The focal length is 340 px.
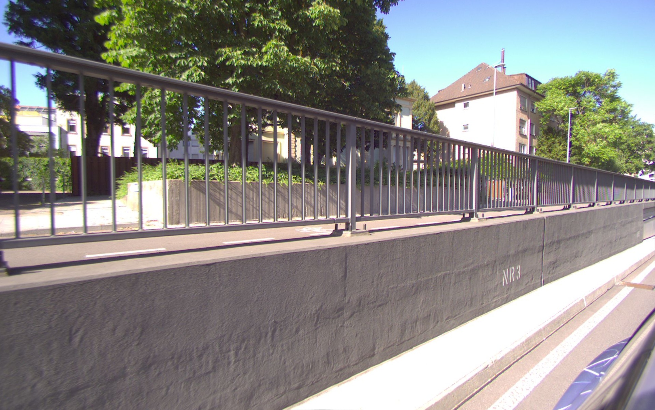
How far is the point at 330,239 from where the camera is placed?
21.3 feet

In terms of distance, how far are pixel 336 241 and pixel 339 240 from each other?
12 centimetres

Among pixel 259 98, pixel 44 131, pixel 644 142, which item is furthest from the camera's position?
pixel 644 142

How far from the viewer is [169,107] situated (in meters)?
1.98

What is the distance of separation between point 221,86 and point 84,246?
4.56 m

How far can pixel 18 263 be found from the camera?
4172 millimetres

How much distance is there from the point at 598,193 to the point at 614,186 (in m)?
2.24

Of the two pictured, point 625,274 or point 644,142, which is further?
point 644,142

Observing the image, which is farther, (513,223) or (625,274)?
(625,274)

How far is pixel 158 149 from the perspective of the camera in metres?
53.6

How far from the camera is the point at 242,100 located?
7.58 ft

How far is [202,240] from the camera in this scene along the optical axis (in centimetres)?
607

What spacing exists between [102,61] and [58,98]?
279 millimetres

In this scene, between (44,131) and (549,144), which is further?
(44,131)

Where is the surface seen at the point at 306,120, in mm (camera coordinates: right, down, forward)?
(-132, -614, 2682)

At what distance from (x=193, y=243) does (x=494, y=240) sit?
4.57 m

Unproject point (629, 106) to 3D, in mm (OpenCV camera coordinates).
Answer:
(34068, -10129, 37673)

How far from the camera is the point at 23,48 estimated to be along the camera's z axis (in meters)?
1.53

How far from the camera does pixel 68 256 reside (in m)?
4.55

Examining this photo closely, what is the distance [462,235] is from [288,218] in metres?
2.06

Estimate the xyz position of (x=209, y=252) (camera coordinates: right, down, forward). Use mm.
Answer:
(-1694, 738, 5071)

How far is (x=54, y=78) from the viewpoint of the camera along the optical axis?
66.9 inches

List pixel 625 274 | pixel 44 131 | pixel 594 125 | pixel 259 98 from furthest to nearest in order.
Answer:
1. pixel 44 131
2. pixel 594 125
3. pixel 625 274
4. pixel 259 98
